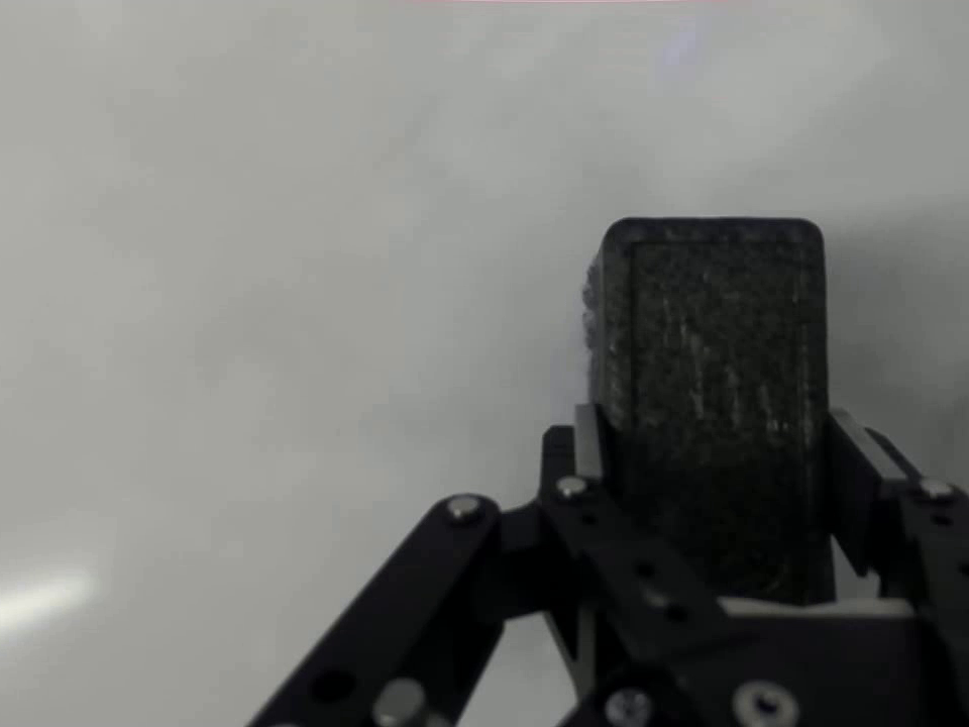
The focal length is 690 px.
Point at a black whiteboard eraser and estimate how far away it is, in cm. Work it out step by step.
Location: (724, 324)
Edges: (602, 412), (825, 407)
Apparent span = sqrt((825 - 602)^2 + (412 - 407)^2) = 223 px
Actual span: about 5.1 cm
Distance from the camera = focal length * actual span / apparent span = 690 * 5.1 / 223 = 15.8 cm
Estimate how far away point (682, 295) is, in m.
0.158
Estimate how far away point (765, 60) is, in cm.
23.0
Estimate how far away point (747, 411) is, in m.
0.156
